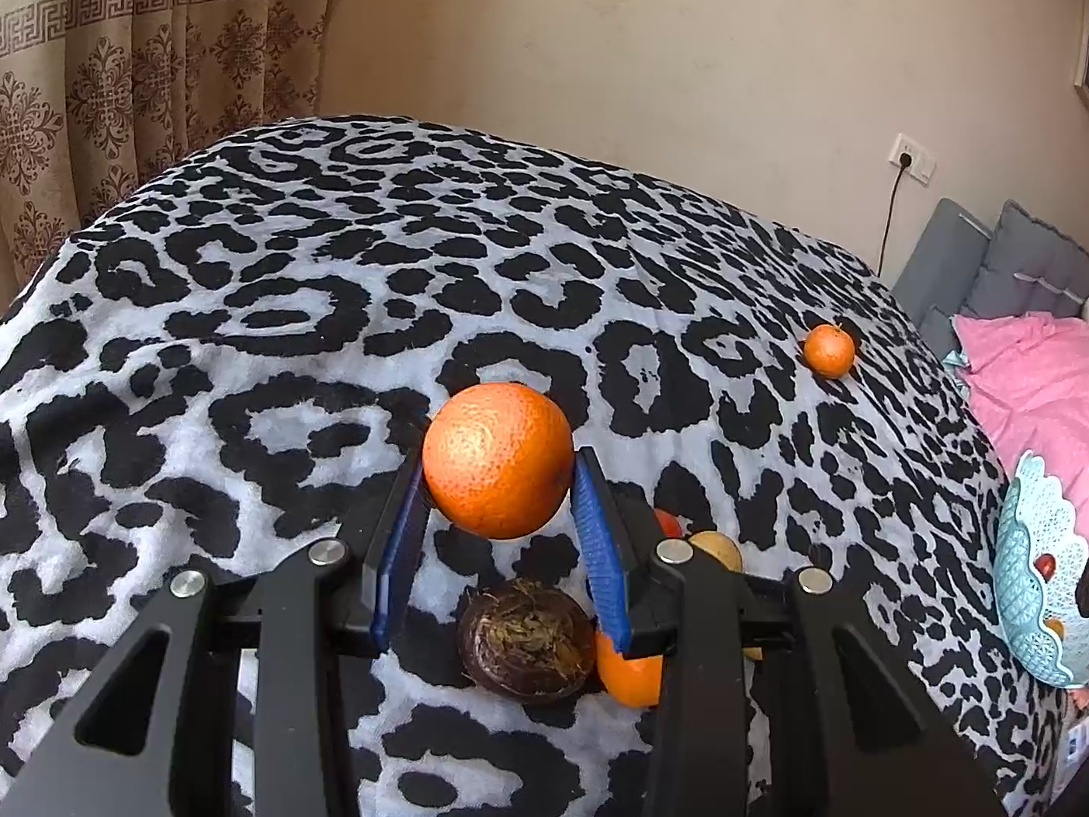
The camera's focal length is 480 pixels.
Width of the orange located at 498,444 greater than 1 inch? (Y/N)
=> Y
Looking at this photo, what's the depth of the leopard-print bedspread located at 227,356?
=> 7 inches
